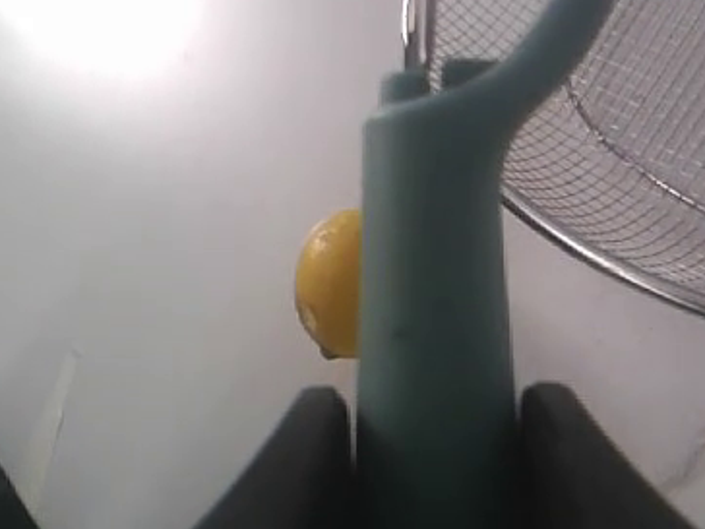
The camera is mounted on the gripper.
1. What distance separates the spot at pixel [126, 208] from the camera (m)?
0.54 metres
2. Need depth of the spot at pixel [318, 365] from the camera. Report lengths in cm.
43 centimetres
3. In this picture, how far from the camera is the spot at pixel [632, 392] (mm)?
353 millimetres
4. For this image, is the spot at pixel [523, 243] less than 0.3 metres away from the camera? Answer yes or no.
No
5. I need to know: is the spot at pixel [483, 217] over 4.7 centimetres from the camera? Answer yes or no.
Yes
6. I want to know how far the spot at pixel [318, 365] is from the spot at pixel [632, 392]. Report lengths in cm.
14 centimetres
